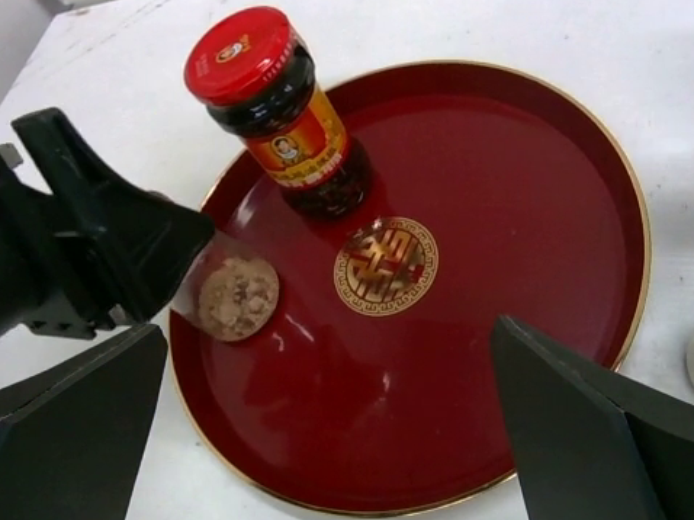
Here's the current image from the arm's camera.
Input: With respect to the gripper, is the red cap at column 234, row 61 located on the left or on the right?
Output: Left.
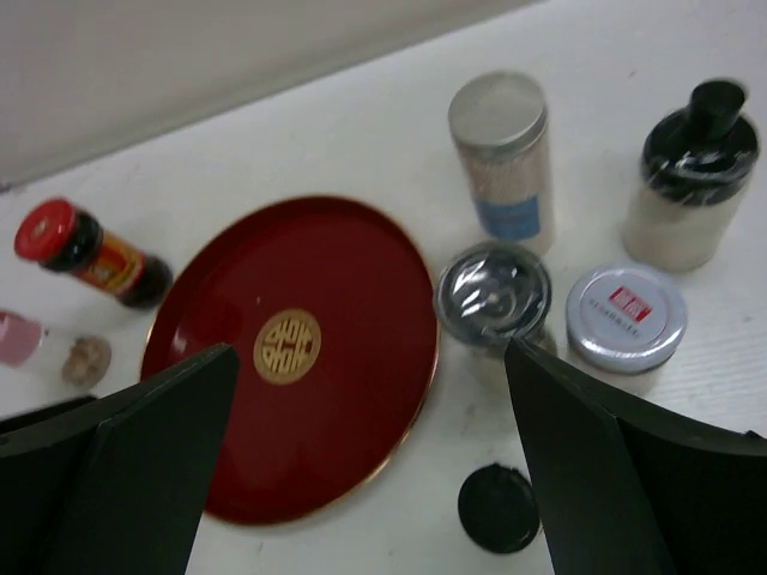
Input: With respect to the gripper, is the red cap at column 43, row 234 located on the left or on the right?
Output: Left.
